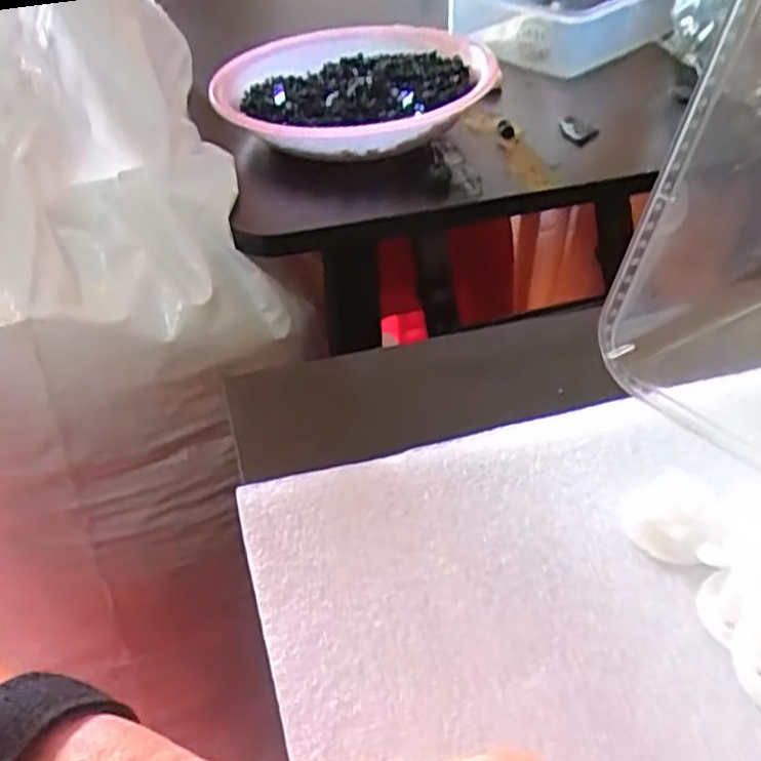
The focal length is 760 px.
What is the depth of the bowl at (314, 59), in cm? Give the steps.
Endpoints: (210, 105), (500, 80)
True size ≈ 19.8 cm
Apparent size = √((500 - 210)² + (105 - 80)²) = 291 px
Distance from the camera = focal length · true size / apparent size = 760 · 19.8 / 291 = 51.7 cm
